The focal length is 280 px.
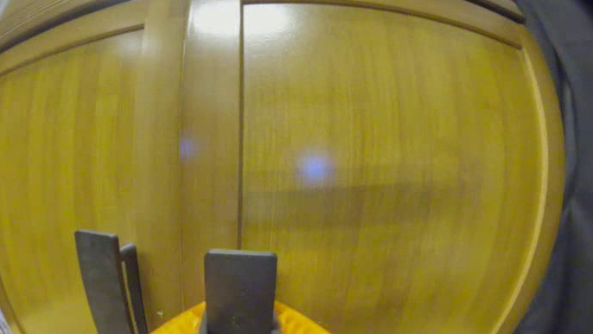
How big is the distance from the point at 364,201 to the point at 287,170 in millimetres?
45

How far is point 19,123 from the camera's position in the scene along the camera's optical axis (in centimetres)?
12.7

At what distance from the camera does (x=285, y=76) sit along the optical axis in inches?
5.38

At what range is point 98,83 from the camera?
13.2 centimetres

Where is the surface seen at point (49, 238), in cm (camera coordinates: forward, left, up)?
(13.0, 17.1, -5.5)

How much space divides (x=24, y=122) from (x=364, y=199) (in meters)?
0.241

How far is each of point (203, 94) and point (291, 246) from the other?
10.0 cm

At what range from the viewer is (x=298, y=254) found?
0.139 metres

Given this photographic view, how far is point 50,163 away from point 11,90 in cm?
9.7

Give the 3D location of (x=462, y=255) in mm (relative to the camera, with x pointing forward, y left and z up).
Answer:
(149, -112, -60)

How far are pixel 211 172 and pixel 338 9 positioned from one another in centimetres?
13.1

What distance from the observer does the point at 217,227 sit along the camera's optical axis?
0.130 metres

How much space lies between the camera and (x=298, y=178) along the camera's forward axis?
13.8 centimetres

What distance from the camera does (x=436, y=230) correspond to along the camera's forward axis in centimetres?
14.7

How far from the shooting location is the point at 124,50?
13.3 cm

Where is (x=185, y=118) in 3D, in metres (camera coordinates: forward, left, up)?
(0.130, 0.055, 0.029)

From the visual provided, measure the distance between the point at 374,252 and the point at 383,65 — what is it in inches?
4.58

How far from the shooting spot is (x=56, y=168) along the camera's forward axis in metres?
0.130
